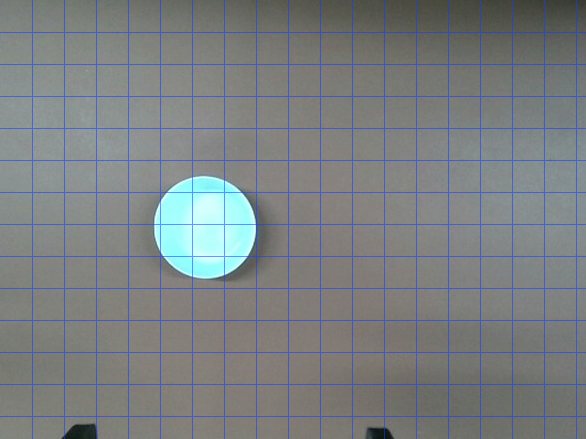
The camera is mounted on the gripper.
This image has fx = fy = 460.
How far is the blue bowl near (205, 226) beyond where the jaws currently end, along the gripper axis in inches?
16.7 in.
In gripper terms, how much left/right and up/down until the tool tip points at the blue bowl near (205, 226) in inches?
Left: 2.4 in / up: 2.7 in.
